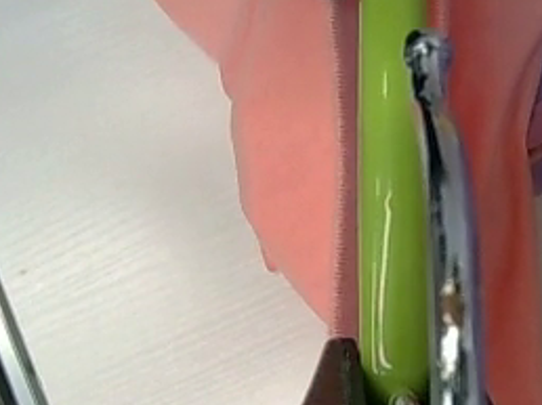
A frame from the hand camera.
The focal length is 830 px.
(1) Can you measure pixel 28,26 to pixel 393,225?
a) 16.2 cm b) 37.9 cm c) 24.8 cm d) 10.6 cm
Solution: b)
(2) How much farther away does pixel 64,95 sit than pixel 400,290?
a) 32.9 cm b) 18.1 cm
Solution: a)
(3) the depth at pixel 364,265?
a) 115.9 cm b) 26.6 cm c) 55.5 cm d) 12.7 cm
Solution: d)
